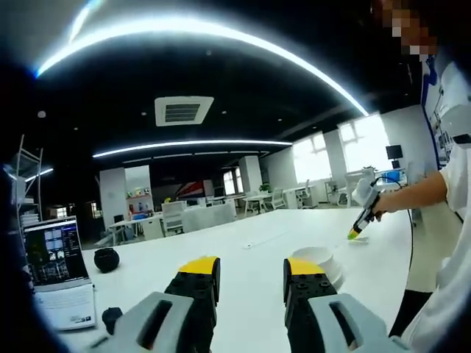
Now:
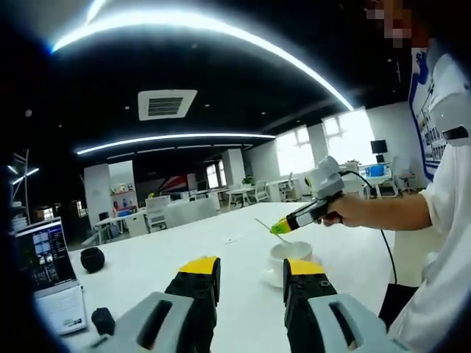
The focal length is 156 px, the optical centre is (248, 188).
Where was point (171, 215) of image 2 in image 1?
[187, 220]
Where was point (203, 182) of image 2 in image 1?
[220, 188]
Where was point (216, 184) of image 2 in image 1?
[233, 191]
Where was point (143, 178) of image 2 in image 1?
[159, 183]
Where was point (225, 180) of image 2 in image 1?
[242, 187]
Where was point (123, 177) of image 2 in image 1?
[139, 181]
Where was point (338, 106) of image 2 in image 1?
[352, 111]
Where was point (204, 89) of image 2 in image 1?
[221, 96]
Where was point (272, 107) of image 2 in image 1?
[288, 114]
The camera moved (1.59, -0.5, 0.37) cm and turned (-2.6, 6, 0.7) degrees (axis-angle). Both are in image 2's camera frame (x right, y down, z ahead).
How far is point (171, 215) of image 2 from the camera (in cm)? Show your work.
Same point in image 1: (187, 220)
Lens distortion: too large to triangulate
Estimated depth ~ 110.4 cm
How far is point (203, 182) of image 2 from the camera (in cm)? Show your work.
Same point in image 1: (220, 188)
Lens distortion: small
With the camera's turn undone = (220, 188) rotated by (2.6, -6, -0.7) degrees = (203, 181)
Disparity in y = 181 - 182 = -1 px, too small to triangulate
Estimated depth ~ 354.2 cm
